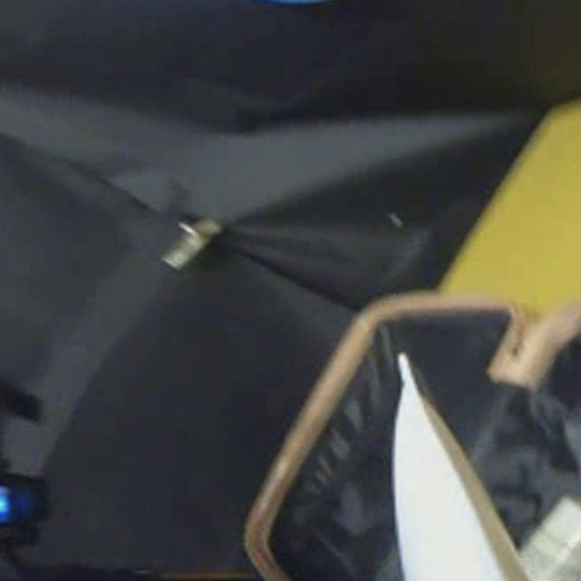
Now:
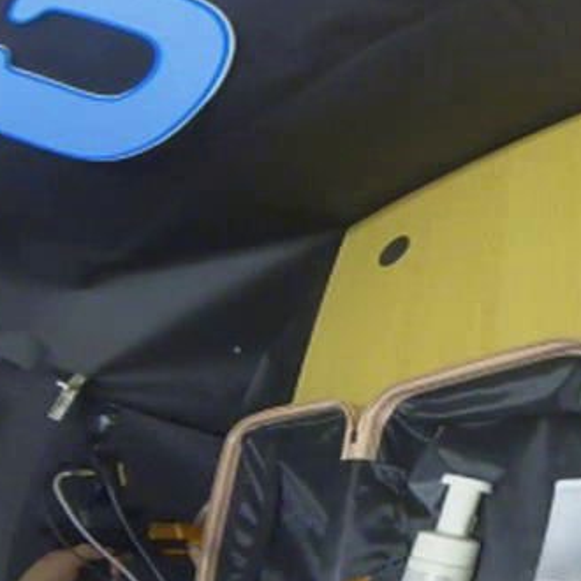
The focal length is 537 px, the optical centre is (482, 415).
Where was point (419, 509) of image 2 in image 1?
[568, 463]
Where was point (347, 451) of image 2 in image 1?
[501, 368]
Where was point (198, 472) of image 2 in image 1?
[315, 345]
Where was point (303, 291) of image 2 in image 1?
[485, 168]
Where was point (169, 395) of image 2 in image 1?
[308, 256]
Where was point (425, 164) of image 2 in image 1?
out of view
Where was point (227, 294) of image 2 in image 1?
[401, 155]
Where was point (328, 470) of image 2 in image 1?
[466, 389]
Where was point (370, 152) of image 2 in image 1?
out of view
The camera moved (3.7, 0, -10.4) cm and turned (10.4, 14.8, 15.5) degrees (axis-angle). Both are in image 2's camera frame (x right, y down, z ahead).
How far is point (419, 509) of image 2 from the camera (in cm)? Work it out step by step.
In image 1: (568, 463)
Lens distortion: too large to triangulate
Estimated depth ~ 40.4 cm
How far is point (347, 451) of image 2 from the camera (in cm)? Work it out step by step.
In image 1: (501, 368)
Lens distortion: too large to triangulate
Estimated depth ~ 40.8 cm
